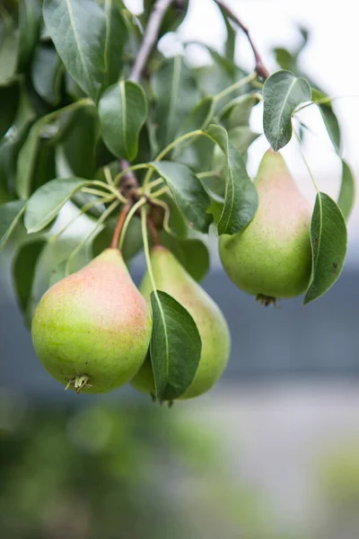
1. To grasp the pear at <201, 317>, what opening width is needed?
3 in.
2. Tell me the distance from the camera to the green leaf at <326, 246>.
24 in.
